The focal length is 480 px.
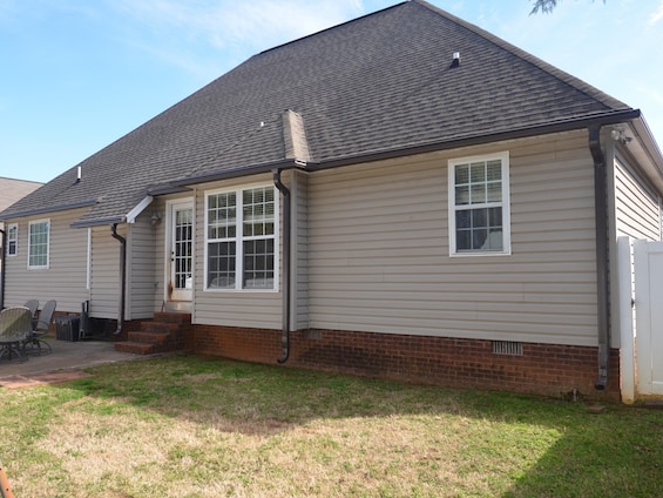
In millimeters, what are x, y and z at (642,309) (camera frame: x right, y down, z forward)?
(3728, 724, 5597)

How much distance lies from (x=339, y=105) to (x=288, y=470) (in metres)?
7.17

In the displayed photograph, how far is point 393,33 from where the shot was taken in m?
11.0

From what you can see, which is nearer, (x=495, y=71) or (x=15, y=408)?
(x=15, y=408)

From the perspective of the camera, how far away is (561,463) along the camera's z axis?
3.84 meters

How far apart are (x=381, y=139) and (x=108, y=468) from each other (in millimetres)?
5631

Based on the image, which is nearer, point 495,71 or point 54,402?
point 54,402

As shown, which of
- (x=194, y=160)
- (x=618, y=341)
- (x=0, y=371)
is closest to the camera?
(x=618, y=341)

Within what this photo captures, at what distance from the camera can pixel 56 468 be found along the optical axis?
4.06 meters

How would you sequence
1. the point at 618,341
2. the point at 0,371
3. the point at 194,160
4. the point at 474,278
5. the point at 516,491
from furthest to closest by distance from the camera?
1. the point at 194,160
2. the point at 0,371
3. the point at 474,278
4. the point at 618,341
5. the point at 516,491

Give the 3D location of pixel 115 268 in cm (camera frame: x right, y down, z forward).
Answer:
(-500, 45, 1120)

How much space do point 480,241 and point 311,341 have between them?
3313mm

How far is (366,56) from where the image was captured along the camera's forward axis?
1078cm

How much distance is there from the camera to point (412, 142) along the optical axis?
22.9ft

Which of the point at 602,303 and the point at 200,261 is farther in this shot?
the point at 200,261

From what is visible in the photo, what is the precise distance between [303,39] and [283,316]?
31.1ft

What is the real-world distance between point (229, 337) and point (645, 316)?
677 cm

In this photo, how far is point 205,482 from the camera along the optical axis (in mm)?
3724

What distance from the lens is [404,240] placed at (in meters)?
7.16

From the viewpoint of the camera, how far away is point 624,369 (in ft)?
17.9

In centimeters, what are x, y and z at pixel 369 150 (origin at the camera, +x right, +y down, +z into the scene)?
(58, -151, 734)

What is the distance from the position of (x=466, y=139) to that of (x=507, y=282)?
1979 millimetres

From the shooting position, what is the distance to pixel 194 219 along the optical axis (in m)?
9.27
